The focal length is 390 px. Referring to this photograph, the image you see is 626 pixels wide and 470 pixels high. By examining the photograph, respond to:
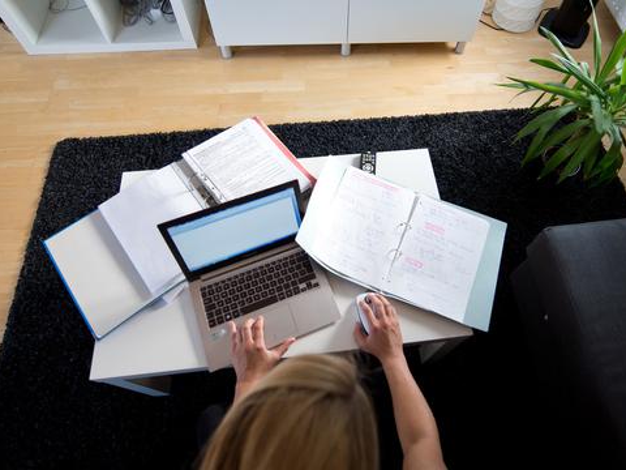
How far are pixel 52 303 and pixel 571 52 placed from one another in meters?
2.61

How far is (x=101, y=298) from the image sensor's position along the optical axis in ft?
2.90

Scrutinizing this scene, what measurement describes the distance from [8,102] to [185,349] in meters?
1.84

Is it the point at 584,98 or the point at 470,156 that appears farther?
the point at 470,156

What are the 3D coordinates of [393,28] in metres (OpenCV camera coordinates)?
(0.37, -0.96, 1.84)

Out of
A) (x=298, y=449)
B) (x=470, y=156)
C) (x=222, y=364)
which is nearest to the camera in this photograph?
(x=298, y=449)

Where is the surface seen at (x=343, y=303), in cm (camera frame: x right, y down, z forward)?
(7, 16, 90)

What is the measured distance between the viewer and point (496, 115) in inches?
71.2

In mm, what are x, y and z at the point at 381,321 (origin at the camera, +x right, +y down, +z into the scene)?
(144, 183, 832)

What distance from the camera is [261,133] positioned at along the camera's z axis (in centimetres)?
104

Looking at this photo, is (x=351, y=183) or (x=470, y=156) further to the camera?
(x=470, y=156)

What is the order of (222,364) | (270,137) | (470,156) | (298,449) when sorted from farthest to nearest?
(470,156)
(270,137)
(222,364)
(298,449)

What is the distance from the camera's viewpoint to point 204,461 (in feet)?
1.72

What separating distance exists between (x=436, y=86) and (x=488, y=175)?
552 mm

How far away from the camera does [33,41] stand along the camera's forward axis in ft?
6.54

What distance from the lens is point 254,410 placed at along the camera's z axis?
0.51 metres

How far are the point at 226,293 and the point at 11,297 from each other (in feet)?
3.64

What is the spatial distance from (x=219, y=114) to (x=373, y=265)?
1284 mm

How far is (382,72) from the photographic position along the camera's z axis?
77.1 inches

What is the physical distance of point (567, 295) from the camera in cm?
101

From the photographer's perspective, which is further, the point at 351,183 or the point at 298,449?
the point at 351,183

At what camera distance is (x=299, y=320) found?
87 cm

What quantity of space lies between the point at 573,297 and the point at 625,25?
1.68m
